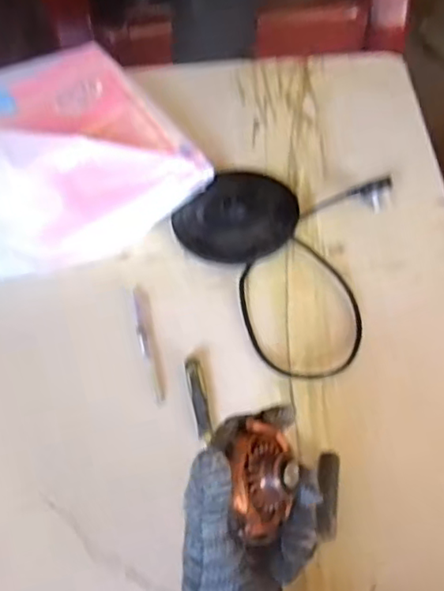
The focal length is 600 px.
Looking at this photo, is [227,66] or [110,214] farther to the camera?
[227,66]

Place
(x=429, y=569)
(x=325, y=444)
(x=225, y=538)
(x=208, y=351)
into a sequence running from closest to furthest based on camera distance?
1. (x=225, y=538)
2. (x=429, y=569)
3. (x=325, y=444)
4. (x=208, y=351)

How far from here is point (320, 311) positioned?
2.081 ft

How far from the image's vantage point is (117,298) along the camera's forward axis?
25.58 inches

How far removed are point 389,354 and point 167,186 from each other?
0.313 m

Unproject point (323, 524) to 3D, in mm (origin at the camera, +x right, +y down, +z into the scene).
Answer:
(87, 197, 489)

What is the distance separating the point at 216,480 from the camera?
0.309 m

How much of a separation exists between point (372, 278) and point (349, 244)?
0.054 m

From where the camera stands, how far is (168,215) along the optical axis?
0.711m

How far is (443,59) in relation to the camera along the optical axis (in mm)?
1639

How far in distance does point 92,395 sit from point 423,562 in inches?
13.44

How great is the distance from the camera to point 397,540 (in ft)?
1.620

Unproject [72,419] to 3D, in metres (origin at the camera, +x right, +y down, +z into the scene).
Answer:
(-0.146, 0.124, 0.572)

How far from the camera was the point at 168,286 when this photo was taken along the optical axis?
0.667 meters

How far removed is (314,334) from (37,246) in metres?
0.312

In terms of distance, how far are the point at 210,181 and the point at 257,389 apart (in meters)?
0.266

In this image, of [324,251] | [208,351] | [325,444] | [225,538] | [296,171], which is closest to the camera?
[225,538]

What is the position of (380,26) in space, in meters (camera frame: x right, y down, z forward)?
(0.306, -0.506, 1.257)

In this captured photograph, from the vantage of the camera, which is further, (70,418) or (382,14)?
(382,14)

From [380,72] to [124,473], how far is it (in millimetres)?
641

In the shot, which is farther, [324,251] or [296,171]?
[296,171]

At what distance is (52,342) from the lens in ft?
2.049

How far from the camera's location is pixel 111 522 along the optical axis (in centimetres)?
51.3
